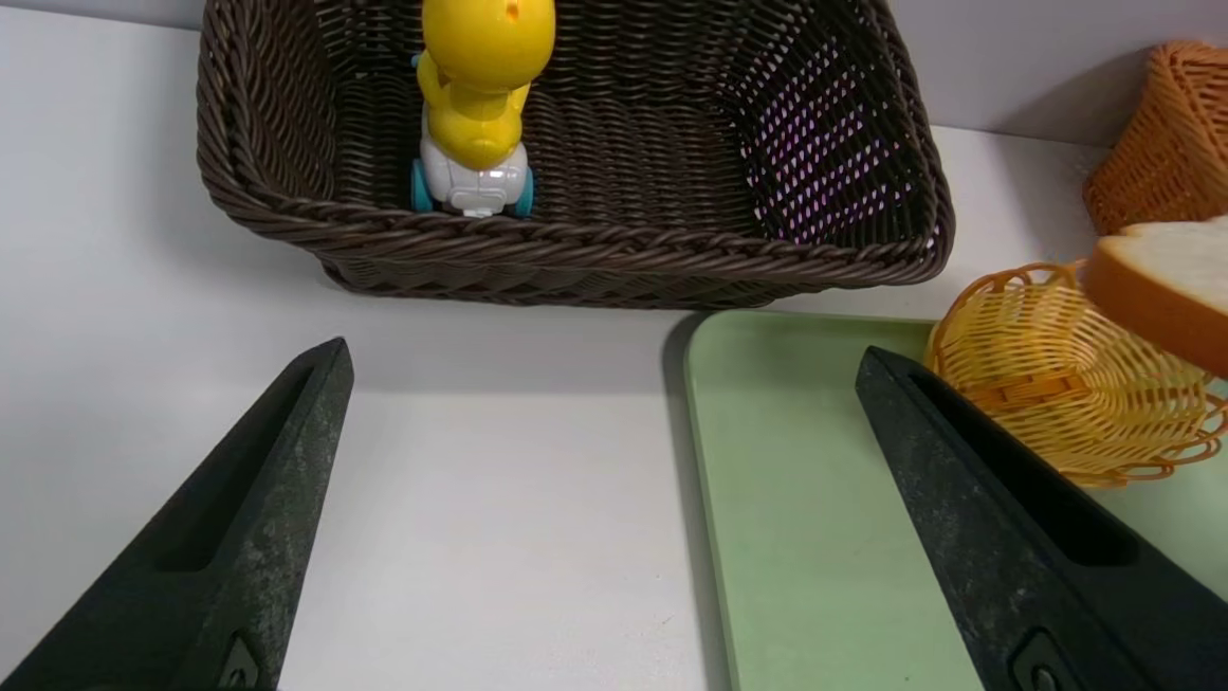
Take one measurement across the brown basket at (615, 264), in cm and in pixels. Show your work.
True span: about 29.9 cm
Edges: (196, 155), (938, 155)
Span in pixels = 938 - 196 = 742 px
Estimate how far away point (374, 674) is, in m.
0.263
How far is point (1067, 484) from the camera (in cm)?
8.5
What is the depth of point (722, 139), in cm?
40.4
